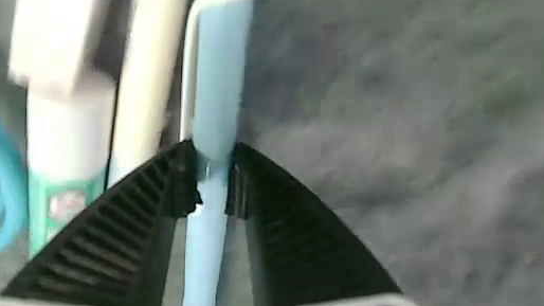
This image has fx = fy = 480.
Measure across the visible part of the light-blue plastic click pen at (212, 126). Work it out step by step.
Actual size ≈ 1.5 cm
Endpoints: (181, 123), (236, 129)
Size in the image = √((236 − 181)² + (129 − 123)²) = 55 px
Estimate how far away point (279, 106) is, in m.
0.129
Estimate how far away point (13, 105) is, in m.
0.132
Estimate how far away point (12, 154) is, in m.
0.131
